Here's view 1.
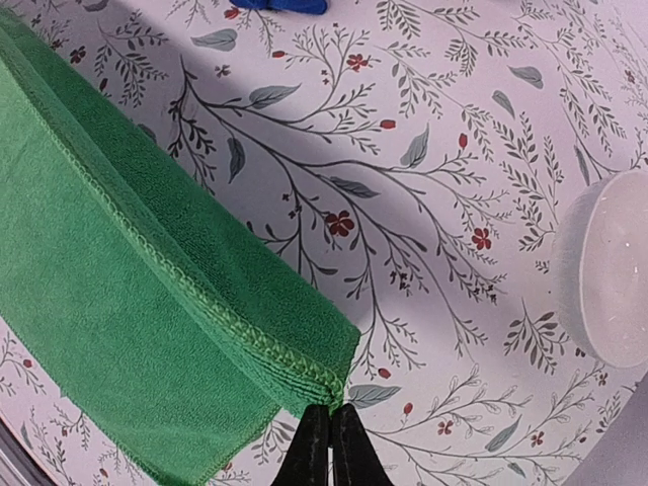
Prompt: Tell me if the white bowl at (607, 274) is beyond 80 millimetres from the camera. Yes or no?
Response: yes

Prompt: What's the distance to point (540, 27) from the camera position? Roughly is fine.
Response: around 209 millimetres

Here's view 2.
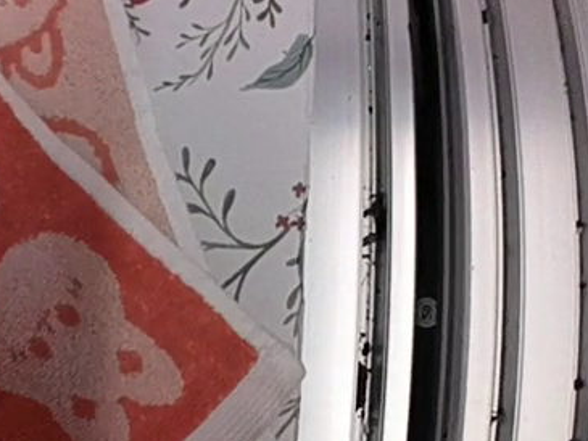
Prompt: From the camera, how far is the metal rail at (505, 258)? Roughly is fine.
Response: around 160 millimetres

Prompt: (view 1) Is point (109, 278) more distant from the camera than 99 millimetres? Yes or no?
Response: yes

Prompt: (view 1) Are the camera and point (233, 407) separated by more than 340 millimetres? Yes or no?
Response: no

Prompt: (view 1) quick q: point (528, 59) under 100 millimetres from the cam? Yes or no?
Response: no

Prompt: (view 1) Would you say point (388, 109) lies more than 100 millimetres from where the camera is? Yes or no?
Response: yes

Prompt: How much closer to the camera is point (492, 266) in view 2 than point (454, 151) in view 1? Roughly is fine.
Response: 43 millimetres

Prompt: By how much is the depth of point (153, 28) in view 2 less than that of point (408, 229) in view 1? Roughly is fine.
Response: 33 millimetres

